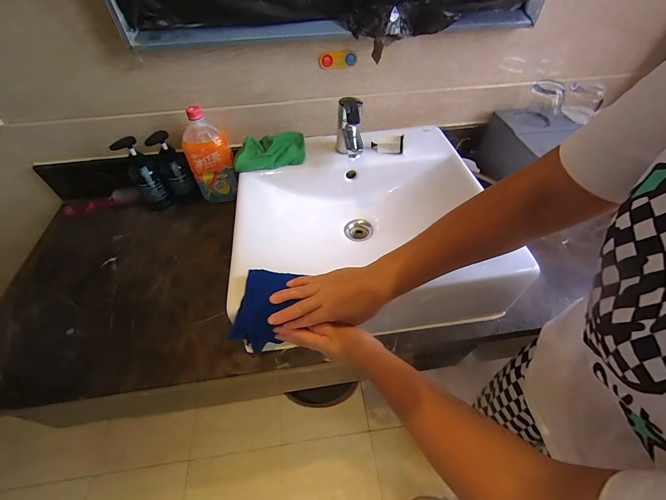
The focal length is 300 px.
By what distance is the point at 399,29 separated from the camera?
56.3cm

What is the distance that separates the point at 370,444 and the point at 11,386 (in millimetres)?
896

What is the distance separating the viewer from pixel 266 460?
0.950m

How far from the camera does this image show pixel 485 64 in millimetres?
676

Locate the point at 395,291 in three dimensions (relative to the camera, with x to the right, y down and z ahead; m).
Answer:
(0.077, 0.051, 0.372)

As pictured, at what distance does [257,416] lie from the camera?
103.4cm

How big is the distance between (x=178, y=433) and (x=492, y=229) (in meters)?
1.146

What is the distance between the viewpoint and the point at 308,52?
60.1cm

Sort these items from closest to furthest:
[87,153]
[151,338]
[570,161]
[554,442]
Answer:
1. [570,161]
2. [554,442]
3. [151,338]
4. [87,153]

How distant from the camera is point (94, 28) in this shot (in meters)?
0.540

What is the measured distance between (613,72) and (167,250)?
112.7 centimetres

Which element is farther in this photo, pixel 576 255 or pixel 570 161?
pixel 576 255

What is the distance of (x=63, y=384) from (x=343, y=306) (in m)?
0.475

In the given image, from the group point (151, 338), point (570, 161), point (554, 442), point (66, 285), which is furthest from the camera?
point (66, 285)

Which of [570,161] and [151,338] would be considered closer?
[570,161]

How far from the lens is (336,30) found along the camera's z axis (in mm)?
558

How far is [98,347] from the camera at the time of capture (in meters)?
0.513

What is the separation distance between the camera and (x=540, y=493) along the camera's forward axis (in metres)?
0.203

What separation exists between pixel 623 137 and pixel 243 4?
0.580 m

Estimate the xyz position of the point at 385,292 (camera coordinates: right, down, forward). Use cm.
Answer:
(6.5, 5.2, 37.3)

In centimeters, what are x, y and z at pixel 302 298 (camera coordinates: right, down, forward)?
(-4.1, 6.4, 40.1)

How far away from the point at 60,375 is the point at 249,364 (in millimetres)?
304

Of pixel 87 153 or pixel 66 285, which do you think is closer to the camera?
pixel 66 285
